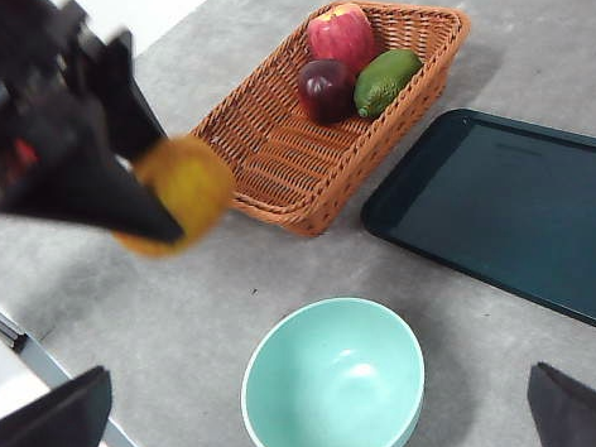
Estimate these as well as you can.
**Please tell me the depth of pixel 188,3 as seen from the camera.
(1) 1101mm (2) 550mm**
(1) 1101mm

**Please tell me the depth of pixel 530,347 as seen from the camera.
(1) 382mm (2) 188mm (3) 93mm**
(1) 382mm

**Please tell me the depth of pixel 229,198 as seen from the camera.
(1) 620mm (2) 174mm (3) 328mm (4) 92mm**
(3) 328mm

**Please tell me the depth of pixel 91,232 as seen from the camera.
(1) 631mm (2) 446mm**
(1) 631mm

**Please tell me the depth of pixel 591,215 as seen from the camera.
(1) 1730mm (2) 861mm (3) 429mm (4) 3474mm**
(3) 429mm

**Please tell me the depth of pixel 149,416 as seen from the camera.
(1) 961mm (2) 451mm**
(2) 451mm

